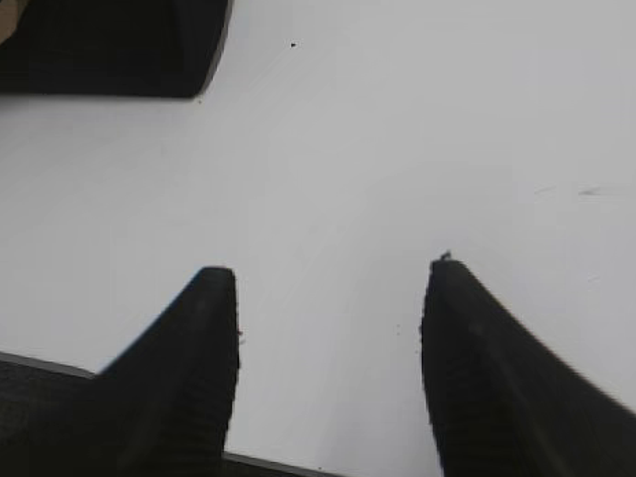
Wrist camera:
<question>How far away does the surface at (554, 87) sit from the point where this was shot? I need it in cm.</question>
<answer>43.2cm</answer>
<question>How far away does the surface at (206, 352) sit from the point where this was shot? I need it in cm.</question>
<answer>9.5cm</answer>
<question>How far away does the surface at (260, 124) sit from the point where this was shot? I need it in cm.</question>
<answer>42.5cm</answer>
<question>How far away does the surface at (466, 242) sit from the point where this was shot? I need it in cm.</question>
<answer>37.9cm</answer>
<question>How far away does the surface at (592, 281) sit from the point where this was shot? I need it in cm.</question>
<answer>36.6cm</answer>
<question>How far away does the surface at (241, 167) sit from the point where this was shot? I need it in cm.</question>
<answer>41.0cm</answer>
